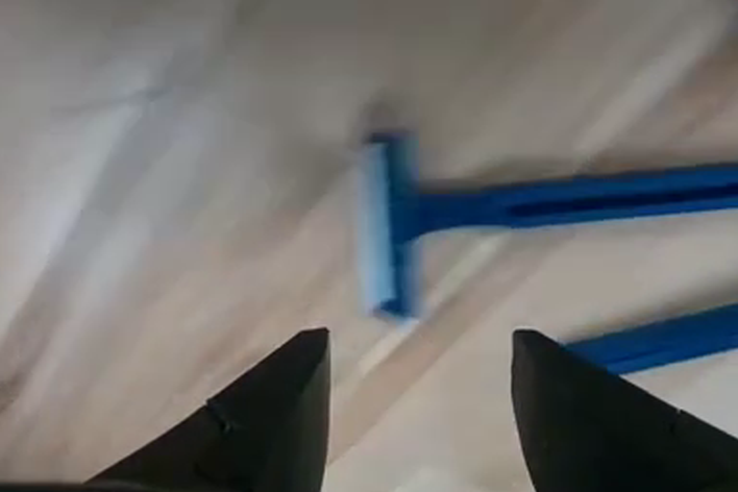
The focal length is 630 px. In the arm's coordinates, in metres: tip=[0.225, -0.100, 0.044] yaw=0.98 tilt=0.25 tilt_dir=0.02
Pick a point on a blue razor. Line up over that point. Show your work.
Blue razor: at (410, 212)
Where the gripper would land: (383, 252)
Gap right in the picture ≈ 0.007 m
Gap up in the picture ≈ 0.008 m
Picture right, in the arm's axes = (cos(yaw), sin(yaw)) = (cos(0.98), sin(0.98)) = (0.557, 0.830)
Picture up, in the arm's axes = (-sin(yaw), cos(yaw)) = (-0.830, 0.557)
Move = gap right × picture right + gap up × picture up = 0.007 × (0.557, 0.830) + 0.008 × (-0.830, 0.557) = (-0.003, 0.010) m
Target = tip + move = (0.225, -0.100) + (-0.003, 0.010) = (0.222, -0.090) m
Length of the move = √((-0.003)² + 0.010²) = 0.010 m
Lined up before the move (within 0.02 m)? 0.010 < 0.02, so yes
